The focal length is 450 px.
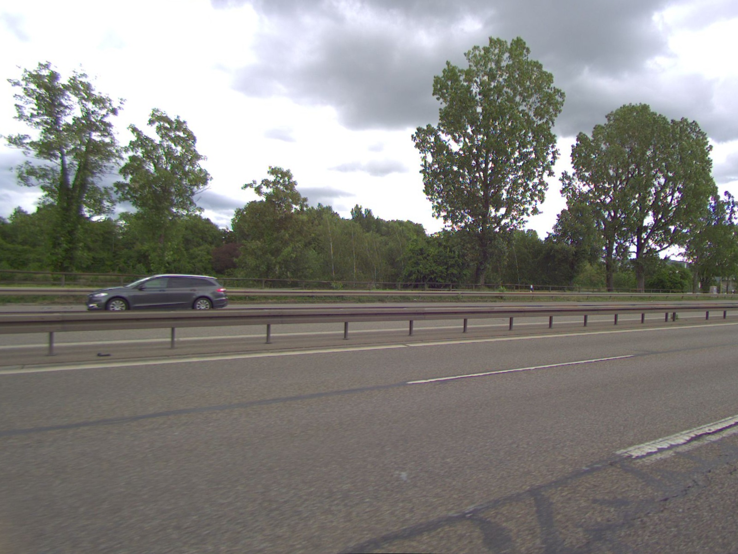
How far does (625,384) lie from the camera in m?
6.43

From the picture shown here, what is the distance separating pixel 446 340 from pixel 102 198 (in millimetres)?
28300

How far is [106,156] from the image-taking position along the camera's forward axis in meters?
28.3

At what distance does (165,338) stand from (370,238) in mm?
35558

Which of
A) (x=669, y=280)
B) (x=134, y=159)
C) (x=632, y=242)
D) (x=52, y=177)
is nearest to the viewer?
(x=52, y=177)

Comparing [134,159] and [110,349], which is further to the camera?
[134,159]

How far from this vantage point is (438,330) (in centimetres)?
1254

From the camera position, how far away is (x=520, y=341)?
10.8 meters

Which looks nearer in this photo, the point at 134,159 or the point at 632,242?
the point at 134,159

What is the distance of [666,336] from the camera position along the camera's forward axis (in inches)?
483

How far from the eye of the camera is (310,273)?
39.6 meters

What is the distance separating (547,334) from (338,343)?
6.12 metres

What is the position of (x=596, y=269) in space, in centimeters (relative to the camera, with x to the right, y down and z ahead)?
(3009, -97, 5836)

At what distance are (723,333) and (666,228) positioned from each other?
5774 centimetres

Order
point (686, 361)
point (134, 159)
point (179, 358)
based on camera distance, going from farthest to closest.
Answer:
1. point (134, 159)
2. point (686, 361)
3. point (179, 358)

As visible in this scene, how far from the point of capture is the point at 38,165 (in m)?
28.5

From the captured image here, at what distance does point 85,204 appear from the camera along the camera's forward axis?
28.6 m

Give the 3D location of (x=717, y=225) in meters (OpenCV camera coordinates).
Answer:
(55.77, -7.97, 69.65)

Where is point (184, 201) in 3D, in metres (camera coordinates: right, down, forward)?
(-12.59, -4.95, 31.96)

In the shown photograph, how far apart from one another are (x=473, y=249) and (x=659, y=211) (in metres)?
29.7

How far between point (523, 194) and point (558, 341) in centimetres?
3130

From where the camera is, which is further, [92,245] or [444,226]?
[444,226]

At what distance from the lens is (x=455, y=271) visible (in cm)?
4258
